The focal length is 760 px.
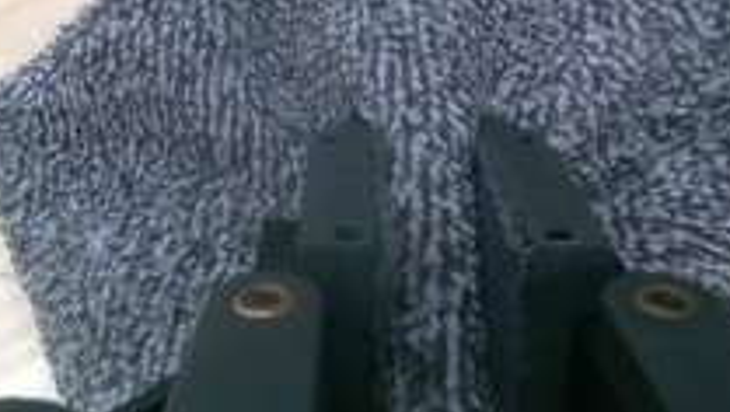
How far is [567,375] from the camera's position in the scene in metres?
0.074

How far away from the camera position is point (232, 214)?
9.4 cm

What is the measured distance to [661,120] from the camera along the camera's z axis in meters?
0.101

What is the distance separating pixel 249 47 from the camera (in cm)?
10.0

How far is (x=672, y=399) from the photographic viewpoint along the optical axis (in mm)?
58

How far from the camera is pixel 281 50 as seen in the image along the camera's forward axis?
100 millimetres

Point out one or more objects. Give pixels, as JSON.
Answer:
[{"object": "cloth", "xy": [518, 47]}]

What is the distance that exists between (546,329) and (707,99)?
48 mm

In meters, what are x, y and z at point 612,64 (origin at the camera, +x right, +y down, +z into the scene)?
(0.034, -0.019, 0.103)

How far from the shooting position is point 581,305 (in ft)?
0.233

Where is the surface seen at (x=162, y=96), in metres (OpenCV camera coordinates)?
(-0.027, -0.015, 0.099)

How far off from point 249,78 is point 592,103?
4.6cm

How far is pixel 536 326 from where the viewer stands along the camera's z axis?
7.2 cm

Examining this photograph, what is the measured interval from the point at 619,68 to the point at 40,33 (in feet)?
0.370
